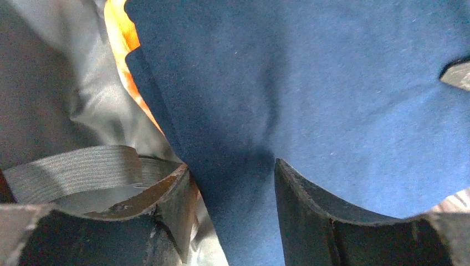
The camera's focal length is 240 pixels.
Prompt: How much approach distance remains between the fingertips and the navy cloth at (296, 80)?
Response: Counting only the direction the gripper points, the navy cloth at (296, 80) is ahead of the jaw tips by 1.7 in.

Prompt: Side offset from my fingertips to the grey strap at (98, 167)?
Response: Centering the tool tip on the grey strap at (98, 167) calls for a sideways translation of 2.9 in to the left.

Prompt: Find the left/right offset of the navy cloth at (296, 80) relative to the tips of the gripper.
Response: Measured left/right from the fingertips, the navy cloth at (296, 80) sits 1.5 in to the right.

